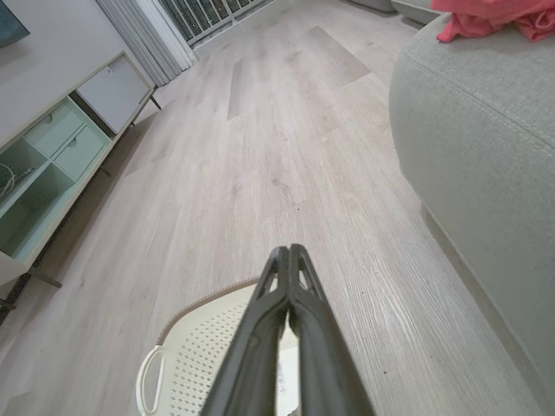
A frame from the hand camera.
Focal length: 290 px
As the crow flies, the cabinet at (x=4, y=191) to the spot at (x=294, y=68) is 1.629 meters.
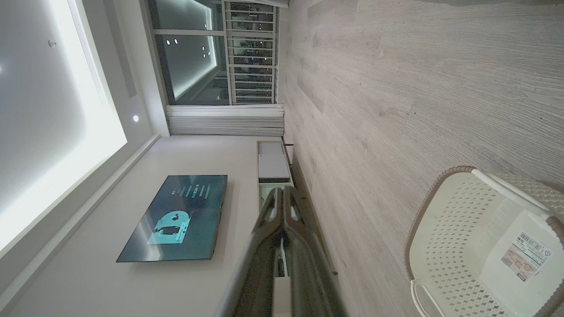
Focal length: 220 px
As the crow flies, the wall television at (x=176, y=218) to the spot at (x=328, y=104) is 1.775 meters.
